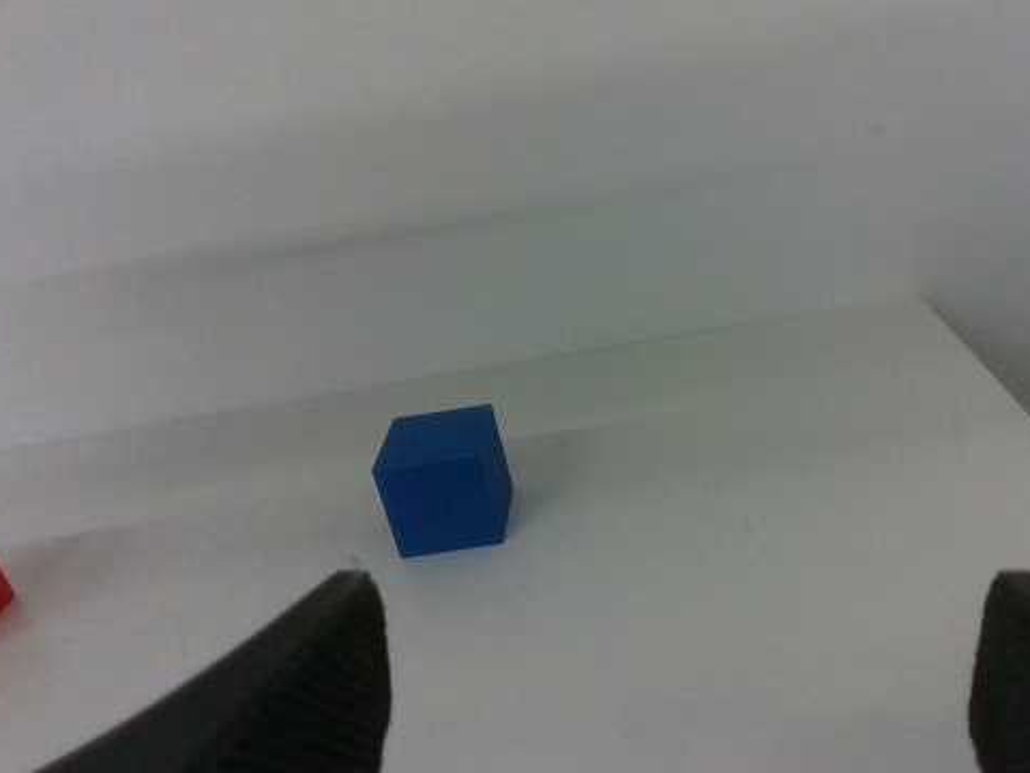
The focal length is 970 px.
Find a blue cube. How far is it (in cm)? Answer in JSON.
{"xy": [440, 471], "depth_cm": 44.3}
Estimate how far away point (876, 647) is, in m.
0.376
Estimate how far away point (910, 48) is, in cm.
59.4
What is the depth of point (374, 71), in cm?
58.2
